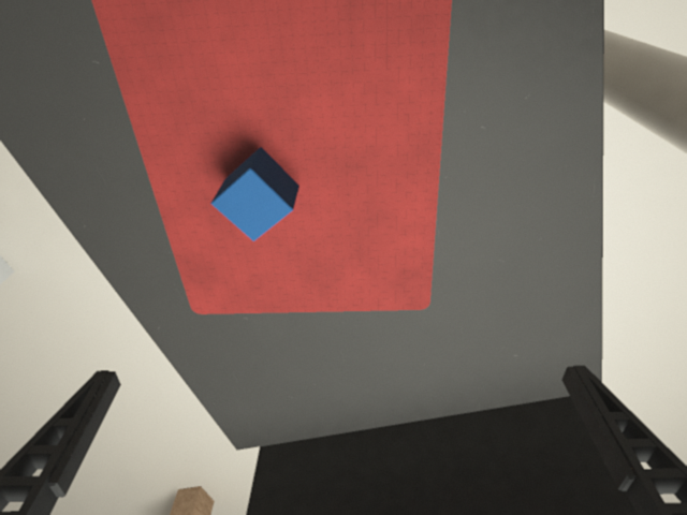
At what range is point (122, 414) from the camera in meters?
2.23

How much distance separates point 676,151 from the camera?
4.552 feet

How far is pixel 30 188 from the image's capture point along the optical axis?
1.53 metres

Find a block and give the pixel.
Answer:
(257, 194)

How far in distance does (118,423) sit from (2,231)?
1.14 meters

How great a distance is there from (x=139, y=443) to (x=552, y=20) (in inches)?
103.81

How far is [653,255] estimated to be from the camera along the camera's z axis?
160.5cm

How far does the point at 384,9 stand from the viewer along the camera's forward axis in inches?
14.26

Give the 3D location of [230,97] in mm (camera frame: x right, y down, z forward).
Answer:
(-102, -145, 406)

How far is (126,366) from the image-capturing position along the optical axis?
2.03 m

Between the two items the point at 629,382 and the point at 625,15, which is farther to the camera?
the point at 629,382

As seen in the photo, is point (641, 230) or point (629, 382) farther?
point (629, 382)

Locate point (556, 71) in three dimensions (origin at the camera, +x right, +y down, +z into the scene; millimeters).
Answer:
(183, -160, 385)

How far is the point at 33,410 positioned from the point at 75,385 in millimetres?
341

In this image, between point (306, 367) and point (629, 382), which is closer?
point (306, 367)

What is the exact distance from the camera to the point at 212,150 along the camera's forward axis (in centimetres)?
43.5

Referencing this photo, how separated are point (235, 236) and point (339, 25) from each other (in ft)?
0.78

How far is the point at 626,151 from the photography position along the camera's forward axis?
1.39 m
